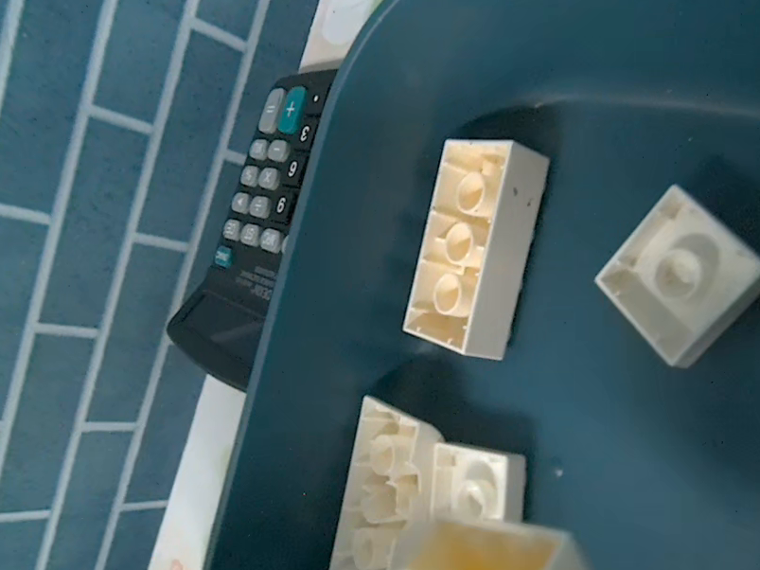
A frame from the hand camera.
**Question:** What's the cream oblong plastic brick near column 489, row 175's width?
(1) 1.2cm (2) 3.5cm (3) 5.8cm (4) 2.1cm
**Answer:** (2) 3.5cm

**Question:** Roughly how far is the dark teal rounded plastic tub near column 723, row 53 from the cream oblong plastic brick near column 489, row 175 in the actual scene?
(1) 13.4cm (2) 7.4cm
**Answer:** (2) 7.4cm

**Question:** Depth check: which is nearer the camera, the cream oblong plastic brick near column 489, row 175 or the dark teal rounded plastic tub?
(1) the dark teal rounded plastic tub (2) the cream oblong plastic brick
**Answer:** (1) the dark teal rounded plastic tub

